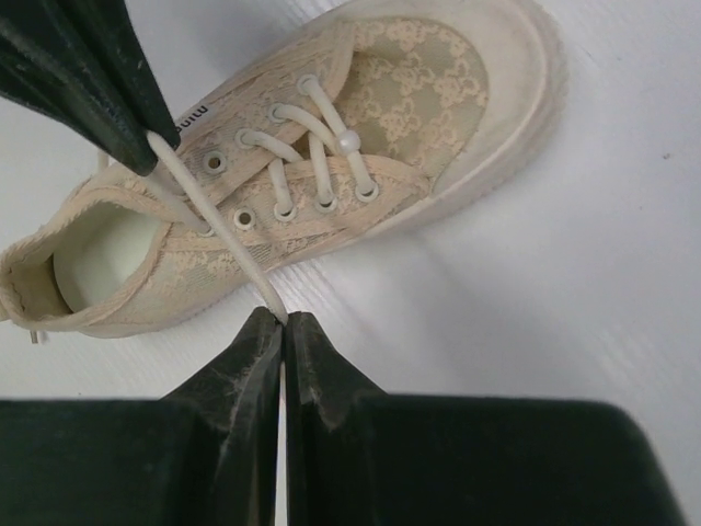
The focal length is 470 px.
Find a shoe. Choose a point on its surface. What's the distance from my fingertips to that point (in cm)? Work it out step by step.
Where the fingertips would meet: pixel (284, 319), depth ≈ 14.9 cm
Shoe: pixel (383, 119), depth ≈ 19.0 cm
Ahead = object depth − fingertip depth = 19.0 − 14.9 = 4.1 cm
Right of the fingertips ≈ 4.0 cm
Down from the fingertips ≈ -7.5 cm
Distance = √(ahead² + right² + down²) = √(4.1² + 4.0² + (-7.5)²) = 9.4 cm
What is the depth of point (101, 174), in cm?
18.9
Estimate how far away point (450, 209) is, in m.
0.192
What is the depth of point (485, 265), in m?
0.216
